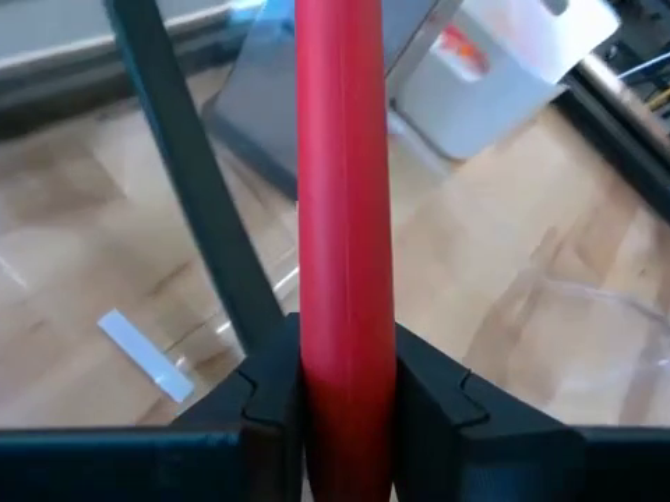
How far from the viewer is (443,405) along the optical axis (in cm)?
6.6

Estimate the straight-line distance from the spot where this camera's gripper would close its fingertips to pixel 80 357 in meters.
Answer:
0.11

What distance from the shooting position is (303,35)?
2.80 inches

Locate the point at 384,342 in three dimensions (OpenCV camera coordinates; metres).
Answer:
(0.008, 0.015, 0.073)

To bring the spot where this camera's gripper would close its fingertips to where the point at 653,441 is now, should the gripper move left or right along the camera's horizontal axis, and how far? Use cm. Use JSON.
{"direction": "right", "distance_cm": 2.4}

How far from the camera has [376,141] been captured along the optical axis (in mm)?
71

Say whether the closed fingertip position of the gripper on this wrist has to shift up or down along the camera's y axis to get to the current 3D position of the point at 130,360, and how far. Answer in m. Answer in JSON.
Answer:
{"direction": "down", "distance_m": 0.022}

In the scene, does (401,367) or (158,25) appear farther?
(158,25)

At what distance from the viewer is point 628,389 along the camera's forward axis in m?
0.30

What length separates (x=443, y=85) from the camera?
0.29 meters

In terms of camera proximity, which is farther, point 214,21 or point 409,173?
point 409,173

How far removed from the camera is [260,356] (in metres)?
0.08

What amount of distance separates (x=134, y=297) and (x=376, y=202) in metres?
0.14

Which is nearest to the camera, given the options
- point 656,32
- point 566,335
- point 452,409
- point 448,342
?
point 452,409

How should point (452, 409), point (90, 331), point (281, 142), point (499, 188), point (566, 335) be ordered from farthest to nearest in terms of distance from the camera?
point (499, 188), point (566, 335), point (281, 142), point (90, 331), point (452, 409)

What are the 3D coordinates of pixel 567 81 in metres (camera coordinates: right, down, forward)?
(0.221, -0.162, 0.449)

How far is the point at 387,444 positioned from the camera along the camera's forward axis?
7.4 centimetres

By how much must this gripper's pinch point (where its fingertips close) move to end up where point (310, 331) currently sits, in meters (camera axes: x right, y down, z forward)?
(-0.005, -0.007, -0.038)

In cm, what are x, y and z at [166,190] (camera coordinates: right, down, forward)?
(-8.0, -2.9, 20.9)

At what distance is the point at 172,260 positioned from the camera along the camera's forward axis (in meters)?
0.20

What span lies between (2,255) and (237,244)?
9.5cm

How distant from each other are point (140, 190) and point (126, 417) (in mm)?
101

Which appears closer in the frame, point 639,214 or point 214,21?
point 214,21

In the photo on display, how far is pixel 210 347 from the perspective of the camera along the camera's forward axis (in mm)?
185

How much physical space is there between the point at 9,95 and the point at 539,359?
0.998ft

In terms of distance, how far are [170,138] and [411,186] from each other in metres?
0.18

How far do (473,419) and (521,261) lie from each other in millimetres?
273
